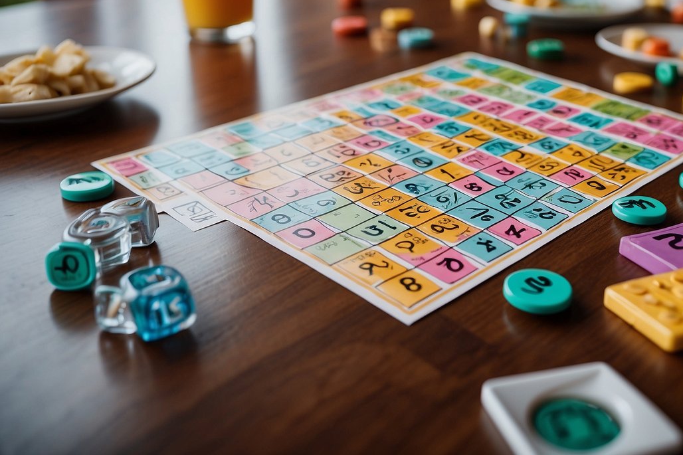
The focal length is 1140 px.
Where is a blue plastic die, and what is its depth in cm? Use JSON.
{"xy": [159, 301], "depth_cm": 44.5}
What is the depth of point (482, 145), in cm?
62.9
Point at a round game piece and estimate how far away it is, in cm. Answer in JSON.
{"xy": [575, 424], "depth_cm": 40.8}
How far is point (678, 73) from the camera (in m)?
0.749
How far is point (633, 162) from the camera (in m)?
0.610
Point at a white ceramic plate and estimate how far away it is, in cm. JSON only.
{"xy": [678, 39], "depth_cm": 83.3}
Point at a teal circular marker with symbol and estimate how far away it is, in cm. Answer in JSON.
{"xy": [537, 291], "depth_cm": 47.5}
